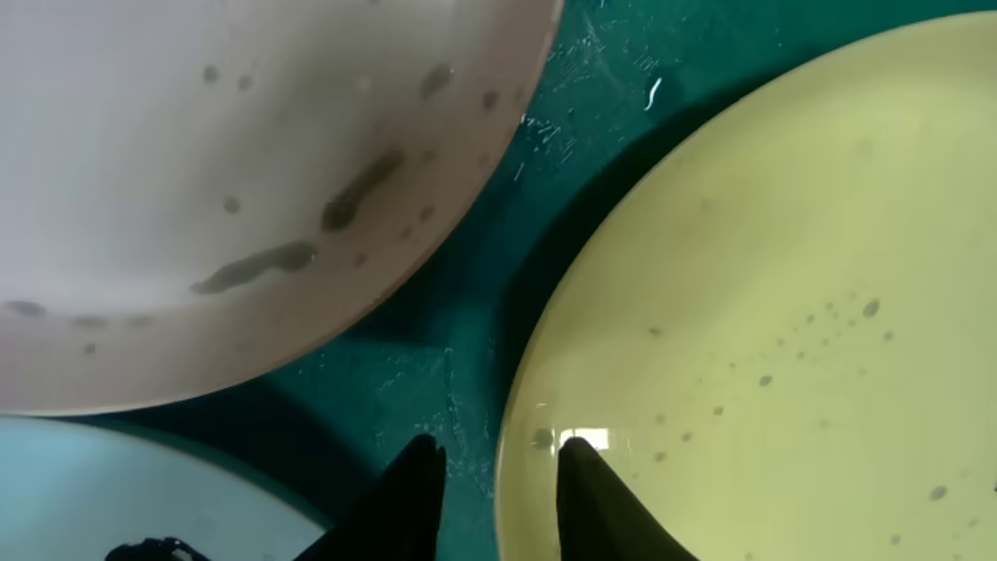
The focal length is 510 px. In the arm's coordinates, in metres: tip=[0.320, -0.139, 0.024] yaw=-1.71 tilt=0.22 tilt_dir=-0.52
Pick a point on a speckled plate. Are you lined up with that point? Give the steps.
Speckled plate: at (764, 351)
Where the gripper would land: (486, 392)
Gap right in the image ≈ 0.068 m
Gap up in the image ≈ 0.010 m
Image right, in the arm's axes = (cos(yaw), sin(yaw)) = (cos(-1.71), sin(-1.71)) = (-0.139, -0.990)
Image up, in the arm's axes = (-sin(yaw), cos(yaw)) = (0.990, -0.139)
Move = gap right × image right + gap up × image up = 0.068 × (-0.139, -0.990) + 0.010 × (0.990, -0.139) = (0.000, -0.069) m
Goal = tip + move = (0.320, -0.139) + (0.000, -0.069) = (0.320, -0.208) m
Length of the move = √(0.000² + (-0.069)²) = 0.069 m
Lined up (within 0.02 m)? 0.069 ≥ 0.02, so no
